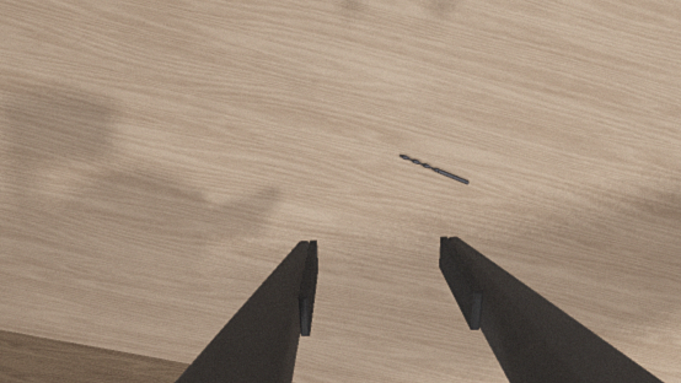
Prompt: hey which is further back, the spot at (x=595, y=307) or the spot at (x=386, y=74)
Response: spot at (x=595, y=307)

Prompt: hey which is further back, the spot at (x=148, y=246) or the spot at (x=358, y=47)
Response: spot at (x=148, y=246)

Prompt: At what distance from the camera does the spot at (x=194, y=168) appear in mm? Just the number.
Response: 273

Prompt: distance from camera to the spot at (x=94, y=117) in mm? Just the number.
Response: 264

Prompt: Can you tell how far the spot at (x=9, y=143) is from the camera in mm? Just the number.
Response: 272

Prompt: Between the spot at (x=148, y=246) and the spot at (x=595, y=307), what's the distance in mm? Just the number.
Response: 362

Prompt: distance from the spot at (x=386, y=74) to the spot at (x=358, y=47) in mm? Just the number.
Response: 26

